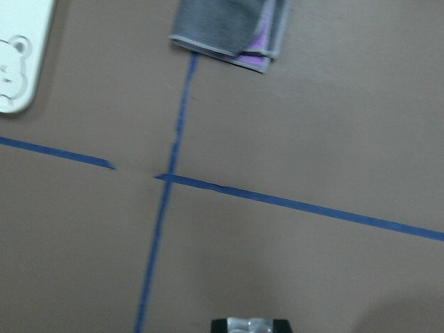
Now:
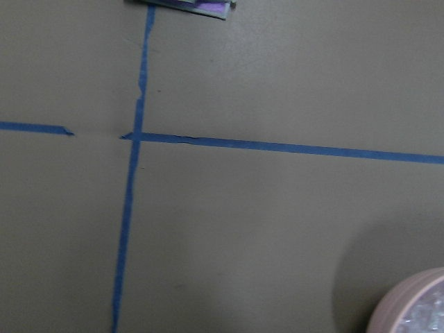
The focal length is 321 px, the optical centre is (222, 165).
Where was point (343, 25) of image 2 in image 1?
[383, 87]
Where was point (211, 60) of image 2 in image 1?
[245, 113]
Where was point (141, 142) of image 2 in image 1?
[173, 184]
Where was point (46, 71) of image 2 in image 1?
[97, 110]
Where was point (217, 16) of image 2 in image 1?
[255, 70]
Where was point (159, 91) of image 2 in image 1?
[193, 137]
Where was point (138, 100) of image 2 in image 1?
[174, 144]
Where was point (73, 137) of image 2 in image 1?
[114, 171]
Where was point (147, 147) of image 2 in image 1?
[177, 189]
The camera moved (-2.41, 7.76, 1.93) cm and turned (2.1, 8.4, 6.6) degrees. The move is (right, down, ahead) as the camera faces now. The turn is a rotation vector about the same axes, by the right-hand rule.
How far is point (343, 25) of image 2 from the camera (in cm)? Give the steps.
Match in image 1: (383, 87)
Lens distortion: small
With the camera's turn undone = (383, 87) rotated by (-2.1, -8.4, -6.6) degrees = (318, 89)
Parallax in y = 89 - 25 = 64 px
Pixels from centre = 89 - 165 = -76 px
Depth = (focal length × move down - pixels from centre × move ahead) / parallax = (321 × 7.76 - (-76) × 1.93) / 64 = (2490.96 - (-146.68)) / 64 = 2637.64 / 64 = 41.2 cm
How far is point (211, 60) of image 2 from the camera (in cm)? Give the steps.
Match in image 1: (245, 113)
Lens distortion: small
With the camera's turn undone = (245, 113) rotated by (-2.1, -8.4, -6.6) degrees = (193, 125)
Parallax in y = 125 - 60 = 65 px
Pixels from centre = 125 - 165 = -40 px
Depth = (focal length × move down - pixels from centre × move ahead) / parallax = (321 × 7.76 - (-40) × 1.93) / 65 = (2490.96 - (-77.2)) / 65 = 2568.16 / 65 = 39.5 cm
